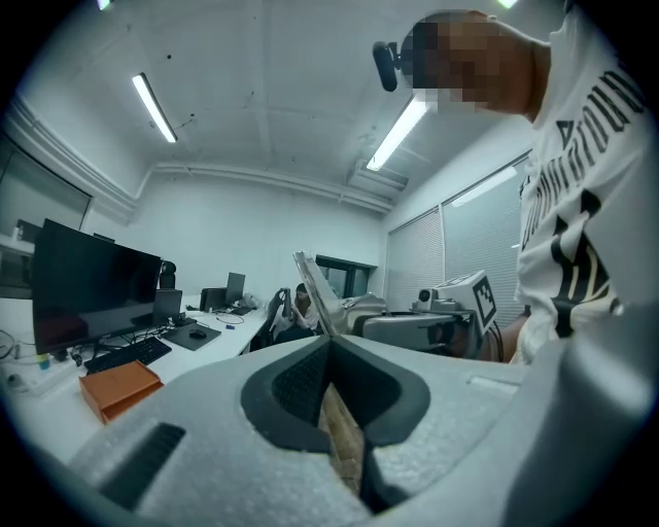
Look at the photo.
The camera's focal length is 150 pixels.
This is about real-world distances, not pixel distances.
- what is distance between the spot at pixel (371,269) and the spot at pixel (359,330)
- About 3.09 m.
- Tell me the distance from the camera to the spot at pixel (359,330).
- About 0.14 m.
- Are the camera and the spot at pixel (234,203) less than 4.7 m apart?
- Yep.
